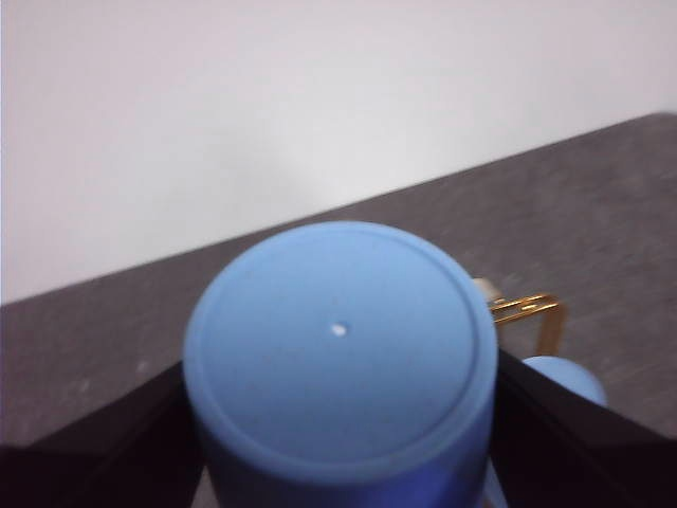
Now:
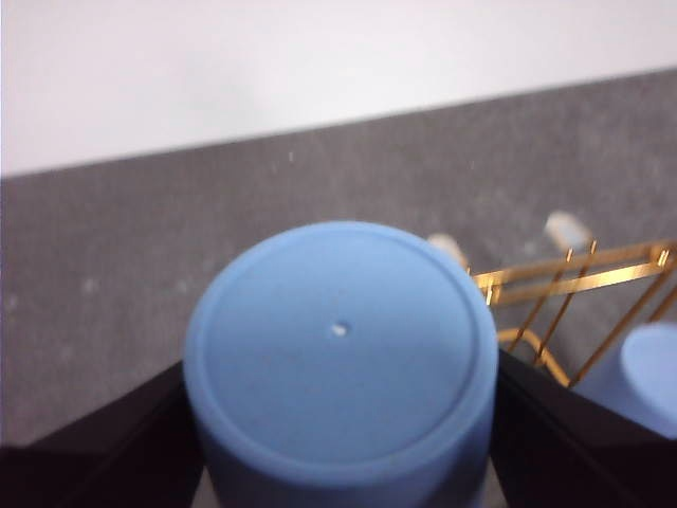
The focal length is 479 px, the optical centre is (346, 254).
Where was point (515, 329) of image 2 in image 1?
hidden
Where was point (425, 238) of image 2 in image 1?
hidden
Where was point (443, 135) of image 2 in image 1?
[420, 209]
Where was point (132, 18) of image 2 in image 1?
[163, 158]
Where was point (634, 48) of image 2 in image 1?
[577, 115]
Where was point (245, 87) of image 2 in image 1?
[253, 193]
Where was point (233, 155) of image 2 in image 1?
[248, 246]
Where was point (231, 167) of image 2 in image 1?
hidden
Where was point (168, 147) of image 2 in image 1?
[197, 247]
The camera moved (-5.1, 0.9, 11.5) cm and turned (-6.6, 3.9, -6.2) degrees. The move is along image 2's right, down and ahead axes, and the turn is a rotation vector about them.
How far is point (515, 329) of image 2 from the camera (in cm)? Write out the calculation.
Match in image 1: hidden, so can't triangulate
Depth ≈ 42.3 cm
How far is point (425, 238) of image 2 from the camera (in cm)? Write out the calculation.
Match in image 1: hidden, so can't triangulate
Depth ≈ 50.0 cm
